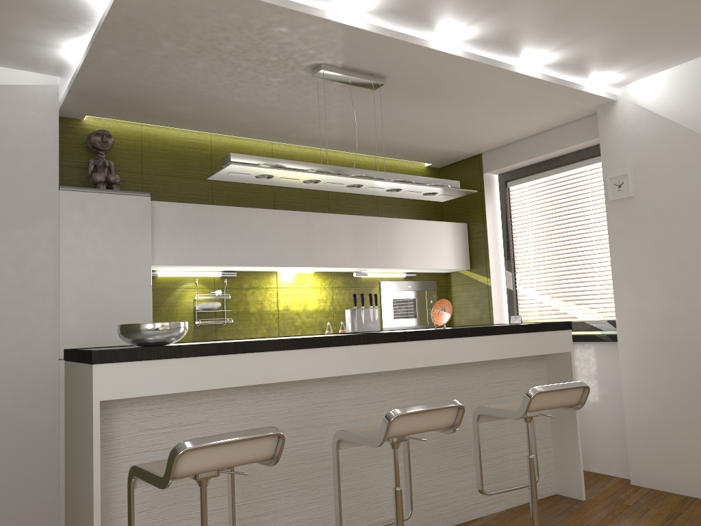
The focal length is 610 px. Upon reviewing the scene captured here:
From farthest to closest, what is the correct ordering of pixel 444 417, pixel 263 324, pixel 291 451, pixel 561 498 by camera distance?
pixel 263 324
pixel 561 498
pixel 291 451
pixel 444 417

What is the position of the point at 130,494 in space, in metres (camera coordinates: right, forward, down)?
(-0.77, 2.11, 0.81)

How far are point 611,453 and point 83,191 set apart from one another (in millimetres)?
4020

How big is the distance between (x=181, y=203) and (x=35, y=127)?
0.98 meters

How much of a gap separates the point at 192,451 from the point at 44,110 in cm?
262

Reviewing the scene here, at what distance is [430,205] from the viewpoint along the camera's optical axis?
5860 mm

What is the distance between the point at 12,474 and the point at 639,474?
3.89 metres

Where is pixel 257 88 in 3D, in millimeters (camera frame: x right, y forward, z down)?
(-575, 3760, -1083)

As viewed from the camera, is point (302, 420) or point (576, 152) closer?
point (302, 420)

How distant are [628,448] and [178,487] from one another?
3.08 m

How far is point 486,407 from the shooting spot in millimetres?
3040

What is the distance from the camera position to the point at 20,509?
3.31 metres

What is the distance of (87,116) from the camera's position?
4178 millimetres

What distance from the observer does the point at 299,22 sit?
9.75 ft

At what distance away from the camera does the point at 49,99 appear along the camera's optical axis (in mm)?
3617

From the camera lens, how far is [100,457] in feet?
8.23

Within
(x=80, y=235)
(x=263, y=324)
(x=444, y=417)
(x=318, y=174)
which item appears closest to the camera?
(x=444, y=417)

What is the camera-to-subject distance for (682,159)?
12.8 feet

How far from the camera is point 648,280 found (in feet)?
13.4

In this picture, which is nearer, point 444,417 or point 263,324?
point 444,417

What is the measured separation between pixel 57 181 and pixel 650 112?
3.83 m

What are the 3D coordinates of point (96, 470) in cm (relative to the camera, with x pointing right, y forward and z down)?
(-96, 231, 79)

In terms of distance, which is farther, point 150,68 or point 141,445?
point 150,68
